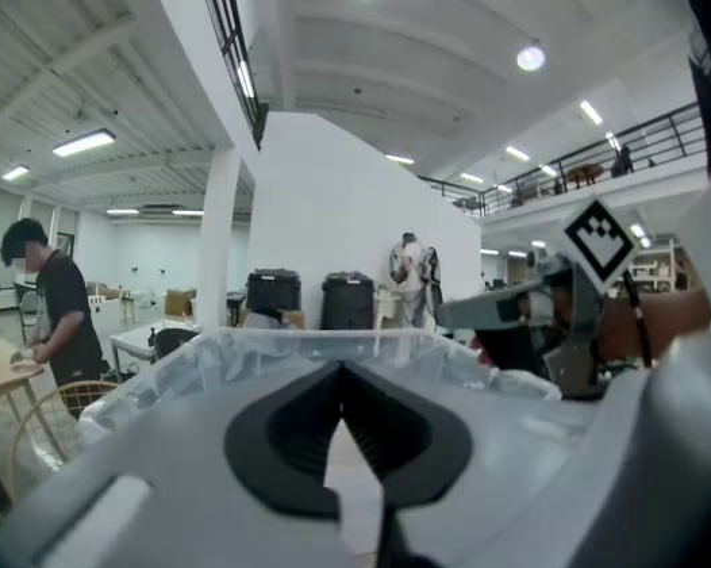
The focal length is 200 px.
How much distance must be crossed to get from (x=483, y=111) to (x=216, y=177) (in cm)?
716.0

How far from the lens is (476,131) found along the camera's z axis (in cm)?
515.0

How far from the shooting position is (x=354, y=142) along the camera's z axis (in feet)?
9.327

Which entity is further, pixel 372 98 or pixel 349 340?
pixel 372 98

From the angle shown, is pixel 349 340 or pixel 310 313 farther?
pixel 310 313

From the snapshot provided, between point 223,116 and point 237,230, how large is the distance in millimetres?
3978

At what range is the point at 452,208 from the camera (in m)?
3.399

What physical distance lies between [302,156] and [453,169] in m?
6.881

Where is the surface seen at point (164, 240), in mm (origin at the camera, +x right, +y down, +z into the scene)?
(-4682, -979, 3702)

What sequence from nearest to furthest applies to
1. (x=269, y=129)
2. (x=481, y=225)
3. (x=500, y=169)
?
(x=269, y=129) < (x=481, y=225) < (x=500, y=169)

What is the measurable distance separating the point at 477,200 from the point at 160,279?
30.340 feet

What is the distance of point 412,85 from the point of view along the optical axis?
150.94 inches

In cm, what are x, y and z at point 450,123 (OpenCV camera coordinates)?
(319.0, -502.1, 511.9)

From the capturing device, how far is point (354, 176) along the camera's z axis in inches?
112.46

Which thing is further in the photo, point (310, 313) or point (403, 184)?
point (403, 184)

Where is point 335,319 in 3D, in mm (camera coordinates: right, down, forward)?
(-205, 384, 2161)

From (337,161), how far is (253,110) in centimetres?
153.2

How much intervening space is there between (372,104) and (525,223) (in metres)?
5.378

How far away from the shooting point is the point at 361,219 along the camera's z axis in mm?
2913

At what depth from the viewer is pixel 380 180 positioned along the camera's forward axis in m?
2.981

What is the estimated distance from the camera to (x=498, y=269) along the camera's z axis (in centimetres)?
815.0

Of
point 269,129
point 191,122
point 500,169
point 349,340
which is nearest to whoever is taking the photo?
point 349,340

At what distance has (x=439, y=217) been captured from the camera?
130.77 inches
